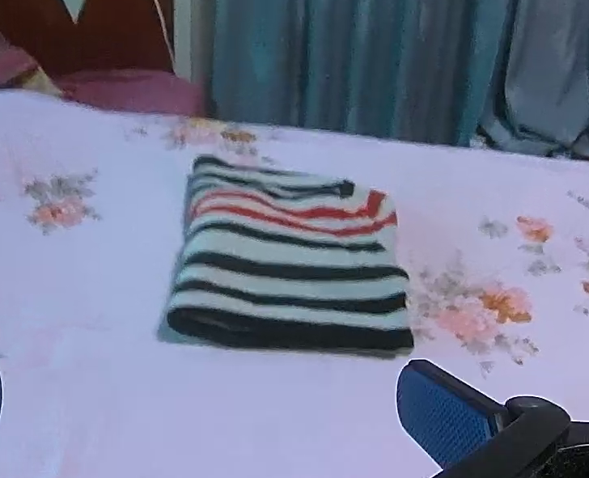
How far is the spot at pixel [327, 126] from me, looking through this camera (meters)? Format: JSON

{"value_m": 1.94}

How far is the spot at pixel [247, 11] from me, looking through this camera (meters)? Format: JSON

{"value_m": 1.76}

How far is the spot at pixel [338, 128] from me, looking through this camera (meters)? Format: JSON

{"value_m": 1.95}

